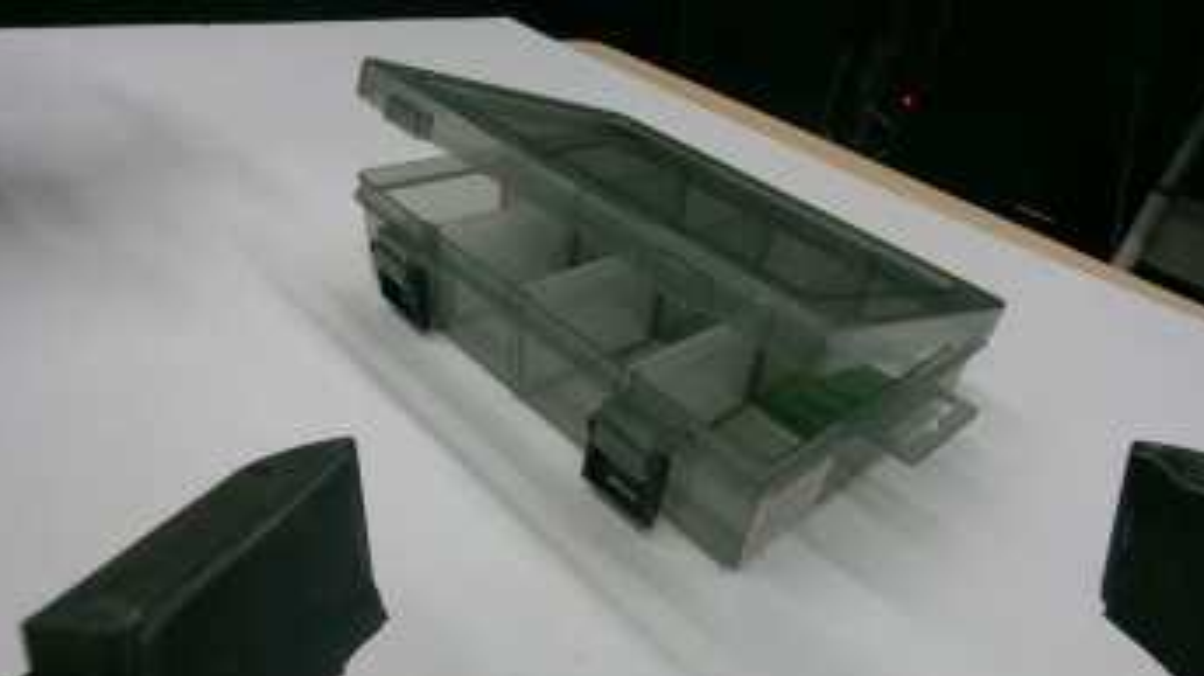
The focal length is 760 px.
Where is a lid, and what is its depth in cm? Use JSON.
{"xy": [652, 215], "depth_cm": 20.0}
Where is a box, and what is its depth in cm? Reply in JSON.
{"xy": [782, 341], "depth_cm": 17.4}
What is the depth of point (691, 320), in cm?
27.5
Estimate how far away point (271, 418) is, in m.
0.229
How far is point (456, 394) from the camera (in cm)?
25.2
